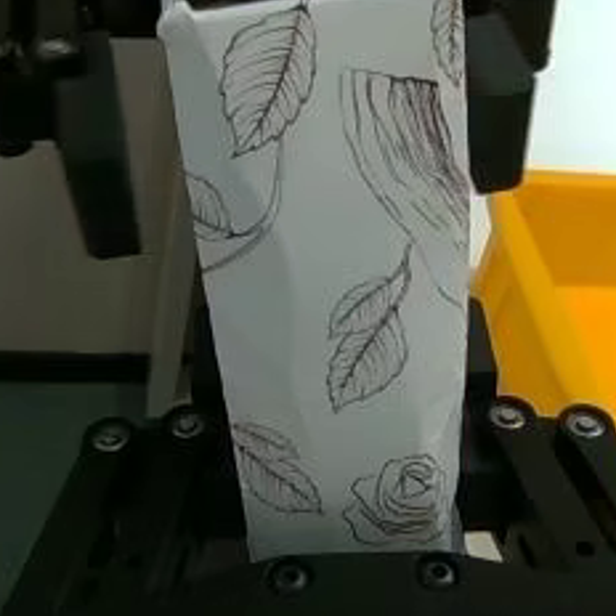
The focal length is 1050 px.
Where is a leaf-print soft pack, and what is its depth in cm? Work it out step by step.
Position in the image: (314, 78)
Opposite edges: (195, 241), (466, 229)
Span in the image = √((466 - 195)² + (241 - 229)²) = 271 px
Actual span ≈ 3.4 cm
Distance from the camera = focal length × actual span / span in the image = 1050 × 3.4 / 271 = 13.2 cm
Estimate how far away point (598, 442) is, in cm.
15.0
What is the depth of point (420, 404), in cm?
14.0
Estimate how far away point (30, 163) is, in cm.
107.7
